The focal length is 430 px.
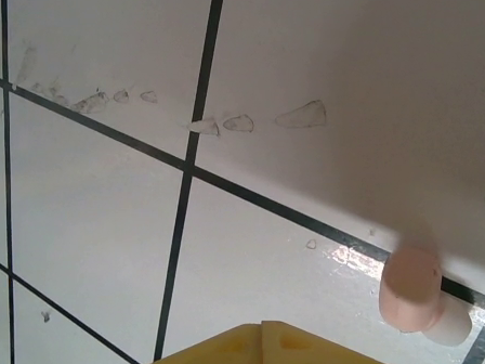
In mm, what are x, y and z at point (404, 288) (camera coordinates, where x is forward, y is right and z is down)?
(104, 40, 26)

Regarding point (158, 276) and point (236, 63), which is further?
point (158, 276)

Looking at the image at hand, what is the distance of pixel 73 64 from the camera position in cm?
16.1

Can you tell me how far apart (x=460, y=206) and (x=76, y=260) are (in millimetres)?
158

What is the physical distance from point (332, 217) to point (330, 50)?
4.6cm

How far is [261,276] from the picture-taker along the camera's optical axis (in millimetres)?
141

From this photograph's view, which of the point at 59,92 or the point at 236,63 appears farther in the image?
the point at 59,92

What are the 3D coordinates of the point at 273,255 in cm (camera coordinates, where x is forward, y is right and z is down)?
(13.6, 1.0, 2.4)

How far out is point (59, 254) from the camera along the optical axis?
7.77 inches

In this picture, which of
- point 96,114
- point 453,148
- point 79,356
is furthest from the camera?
point 79,356

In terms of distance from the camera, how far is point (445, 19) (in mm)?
95

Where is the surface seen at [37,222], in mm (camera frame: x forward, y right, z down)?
(200, -95, 19)

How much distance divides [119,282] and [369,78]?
13.0 cm

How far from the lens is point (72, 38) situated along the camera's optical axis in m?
0.158

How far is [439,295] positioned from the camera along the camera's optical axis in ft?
0.363

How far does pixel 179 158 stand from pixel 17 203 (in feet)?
0.345

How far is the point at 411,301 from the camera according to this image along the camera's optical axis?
103 millimetres

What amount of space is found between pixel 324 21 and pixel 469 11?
0.034 metres

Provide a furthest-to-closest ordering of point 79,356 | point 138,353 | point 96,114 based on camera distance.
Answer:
1. point 79,356
2. point 138,353
3. point 96,114

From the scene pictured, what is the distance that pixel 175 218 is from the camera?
0.154 meters

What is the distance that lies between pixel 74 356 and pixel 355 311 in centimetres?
15.5

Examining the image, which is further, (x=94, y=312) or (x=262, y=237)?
(x=94, y=312)

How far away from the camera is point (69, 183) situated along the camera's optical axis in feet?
0.592
